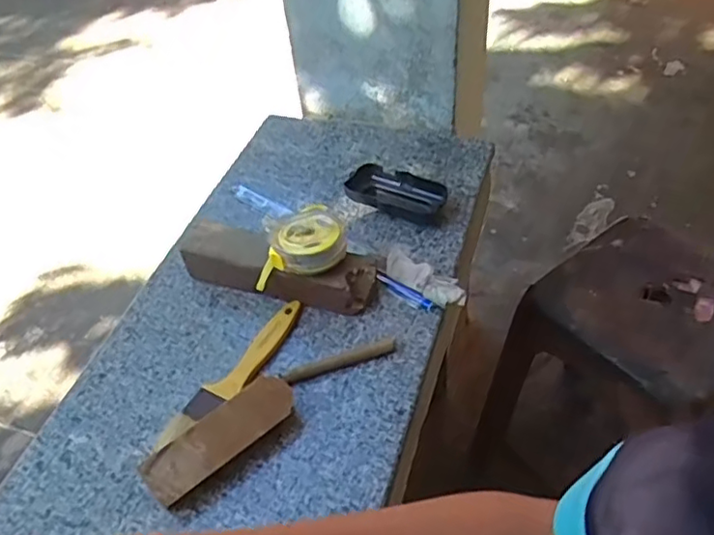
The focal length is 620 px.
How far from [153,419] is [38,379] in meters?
1.243

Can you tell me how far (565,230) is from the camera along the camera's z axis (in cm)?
151.0

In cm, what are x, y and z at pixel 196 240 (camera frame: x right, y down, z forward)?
(-15.5, -2.6, 60.7)

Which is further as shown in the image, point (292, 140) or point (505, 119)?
point (505, 119)

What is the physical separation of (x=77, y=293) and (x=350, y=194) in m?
1.391

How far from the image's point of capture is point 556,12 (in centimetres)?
217.8

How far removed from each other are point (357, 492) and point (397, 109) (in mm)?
473

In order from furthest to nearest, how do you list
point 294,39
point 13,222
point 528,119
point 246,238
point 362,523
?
point 13,222 > point 528,119 > point 294,39 > point 246,238 > point 362,523

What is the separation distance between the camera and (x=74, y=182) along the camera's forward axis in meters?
2.097

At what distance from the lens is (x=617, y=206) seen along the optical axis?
1.553 m

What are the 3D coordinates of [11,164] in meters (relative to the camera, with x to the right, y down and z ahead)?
(-1.244, -0.371, 2.276)

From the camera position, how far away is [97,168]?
6.907 feet

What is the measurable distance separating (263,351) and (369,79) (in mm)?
377

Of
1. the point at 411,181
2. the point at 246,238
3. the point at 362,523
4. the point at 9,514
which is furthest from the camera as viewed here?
the point at 411,181

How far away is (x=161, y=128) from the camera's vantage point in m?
2.080

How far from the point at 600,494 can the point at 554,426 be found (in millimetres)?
860

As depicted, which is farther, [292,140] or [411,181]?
[292,140]

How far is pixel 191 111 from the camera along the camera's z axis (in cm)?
203.1

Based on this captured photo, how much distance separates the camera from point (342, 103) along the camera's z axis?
793mm

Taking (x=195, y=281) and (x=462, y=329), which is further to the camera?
(x=462, y=329)

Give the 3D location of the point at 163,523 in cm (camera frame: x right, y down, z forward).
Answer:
(-14.4, 19.2, 46.9)

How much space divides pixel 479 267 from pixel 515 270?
8.6cm

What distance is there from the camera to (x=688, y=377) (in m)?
0.768
